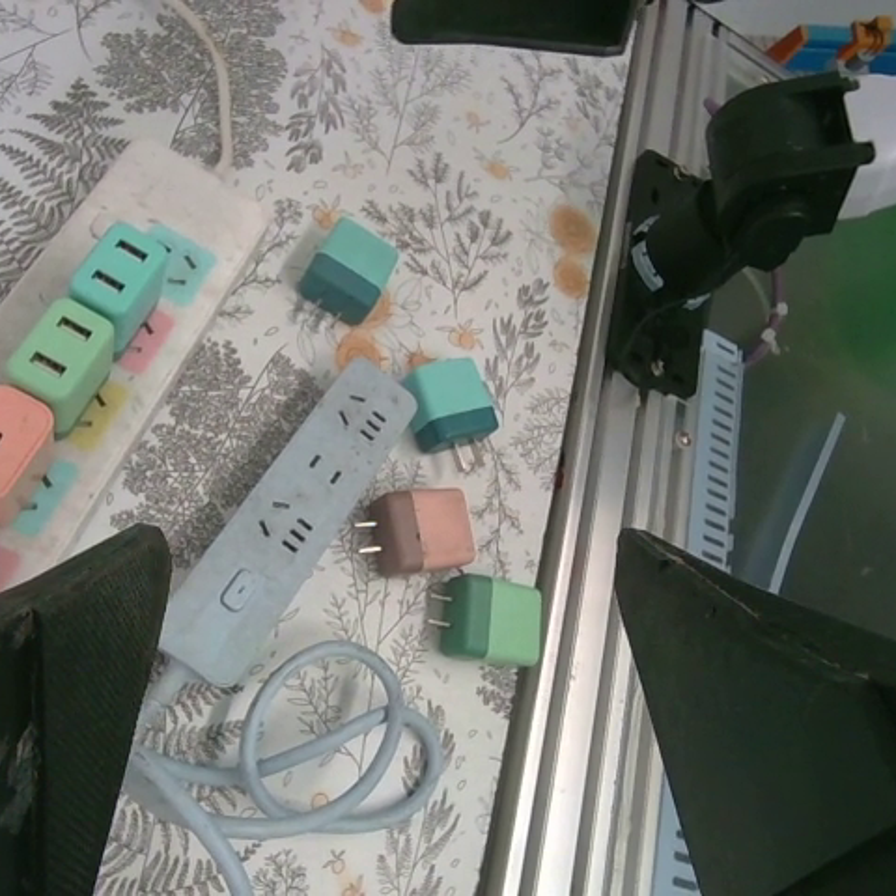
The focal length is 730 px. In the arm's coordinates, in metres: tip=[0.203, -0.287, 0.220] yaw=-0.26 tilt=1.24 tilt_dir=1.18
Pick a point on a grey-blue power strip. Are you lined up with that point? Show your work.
Grey-blue power strip: pixel (226, 611)
Where the gripper would land if lowered straight down: (233, 629)
Error right in the picture ≈ -0.004 m
Error up in the picture ≈ 0.007 m
Picture right, in the arm's axes = (cos(yaw), sin(yaw)) = (cos(-0.26), sin(-0.26)) = (0.966, -0.257)
Picture up, in the arm's axes = (-sin(yaw), cos(yaw)) = (0.257, 0.966)
Move = error right * picture right + error up * picture up = -0.004 * (0.966, -0.257) + 0.007 * (0.257, 0.966) = (-0.002, 0.008) m
Target = tip + move = (0.203, -0.287) + (-0.002, 0.008) = (0.201, -0.279) m
Length of the move = sqrt((-0.002)^2 + 0.008^2) = 0.008 m
Lined up (within 0.02 m)? 0.008 < 0.02, so yes
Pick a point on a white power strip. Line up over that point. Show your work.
White power strip: pixel (155, 187)
Where the gripper would land if lowered straight down: (233, 629)
Error right in the picture ≈ -0.057 m
Error up in the picture ≈ 0.210 m
Picture right, in the arm's axes = (cos(yaw), sin(yaw)) = (cos(-0.26), sin(-0.26)) = (0.966, -0.257)
Picture up, in the arm's axes = (-sin(yaw), cos(yaw)) = (0.257, 0.966)
Move = error right * picture right + error up * picture up = -0.057 * (0.966, -0.257) + 0.210 * (0.257, 0.966) = (-0.001, 0.218) m
Target = tip + move = (0.203, -0.287) + (-0.001, 0.218) = (0.202, -0.069) m
Length of the move = sqrt((-0.001)^2 + 0.218^2) = 0.218 m
Lined up before the move (within 0.02 m)? 0.218 >= 0.02, so no
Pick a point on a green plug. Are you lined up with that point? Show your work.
Green plug: pixel (491, 624)
Where the gripper would land if lowered straight down: (233, 629)
Error right in the picture ≈ 0.128 m
Error up in the picture ≈ 0.009 m
Picture right, in the arm's axes = (cos(yaw), sin(yaw)) = (cos(-0.26), sin(-0.26)) = (0.966, -0.257)
Picture up, in the arm's axes = (-sin(yaw), cos(yaw)) = (0.257, 0.966)
Move = error right * picture right + error up * picture up = 0.128 * (0.966, -0.257) + 0.009 * (0.257, 0.966) = (0.126, -0.024) m
Target = tip + move = (0.203, -0.287) + (0.126, -0.024) = (0.329, -0.311) m
Length of the move = sqrt(0.126^2 + (-0.024)^2) = 0.128 m
Lined up (within 0.02 m)? 0.128 >= 0.02, so no
